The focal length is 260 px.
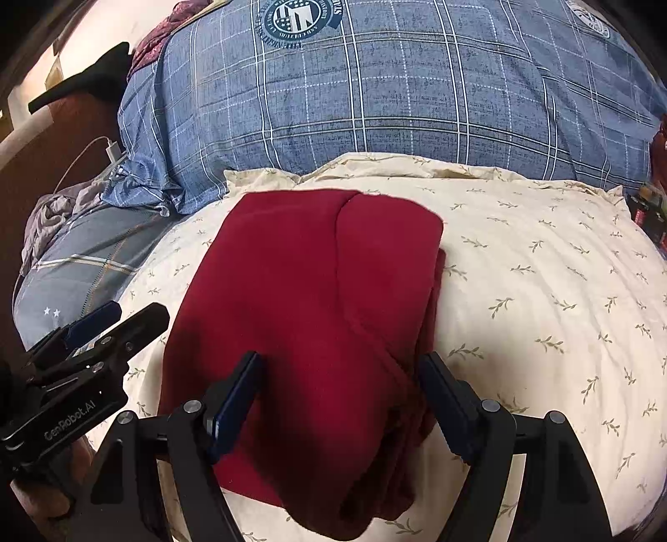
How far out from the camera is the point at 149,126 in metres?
0.377

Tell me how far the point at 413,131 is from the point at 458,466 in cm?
39.7

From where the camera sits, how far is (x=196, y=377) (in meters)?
0.139

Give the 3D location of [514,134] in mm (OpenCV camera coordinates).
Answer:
(269, -223, 269)

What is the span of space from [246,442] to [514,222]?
31.1 centimetres

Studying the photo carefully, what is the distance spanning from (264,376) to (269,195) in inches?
6.64

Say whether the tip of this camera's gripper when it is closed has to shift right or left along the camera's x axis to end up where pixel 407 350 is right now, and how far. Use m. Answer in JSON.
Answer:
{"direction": "right", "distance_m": 0.032}

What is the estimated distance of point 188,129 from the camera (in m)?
0.393

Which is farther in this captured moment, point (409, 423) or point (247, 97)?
point (247, 97)

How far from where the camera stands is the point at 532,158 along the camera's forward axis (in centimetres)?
27.8

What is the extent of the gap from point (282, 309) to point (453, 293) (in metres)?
0.135

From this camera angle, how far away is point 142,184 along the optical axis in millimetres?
426

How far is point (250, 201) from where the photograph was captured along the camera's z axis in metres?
0.227

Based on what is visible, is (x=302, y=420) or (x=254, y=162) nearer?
(x=302, y=420)

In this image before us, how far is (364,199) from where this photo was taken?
0.187 m

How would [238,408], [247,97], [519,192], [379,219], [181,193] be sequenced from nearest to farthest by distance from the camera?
1. [238,408]
2. [379,219]
3. [519,192]
4. [247,97]
5. [181,193]

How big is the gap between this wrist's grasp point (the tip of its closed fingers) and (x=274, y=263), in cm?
7.5

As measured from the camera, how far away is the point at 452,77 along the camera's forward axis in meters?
0.259

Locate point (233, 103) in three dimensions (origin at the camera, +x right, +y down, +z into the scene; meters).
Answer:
(-0.184, -0.323, 0.352)

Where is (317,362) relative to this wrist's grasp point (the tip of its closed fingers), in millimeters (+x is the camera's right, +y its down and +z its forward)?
(-10, 1, -12)

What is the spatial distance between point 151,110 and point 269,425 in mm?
633

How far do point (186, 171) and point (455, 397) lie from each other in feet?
1.881

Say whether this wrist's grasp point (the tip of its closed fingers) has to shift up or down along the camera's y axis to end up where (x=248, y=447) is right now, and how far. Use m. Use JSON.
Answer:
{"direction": "down", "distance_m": 0.044}

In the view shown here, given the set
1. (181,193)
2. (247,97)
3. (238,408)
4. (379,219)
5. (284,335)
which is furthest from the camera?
(181,193)

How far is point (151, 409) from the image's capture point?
6.94 inches

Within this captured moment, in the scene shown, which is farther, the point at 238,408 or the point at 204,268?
the point at 204,268

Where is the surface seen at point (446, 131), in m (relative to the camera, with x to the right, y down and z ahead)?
(0.163, -0.223, 0.308)
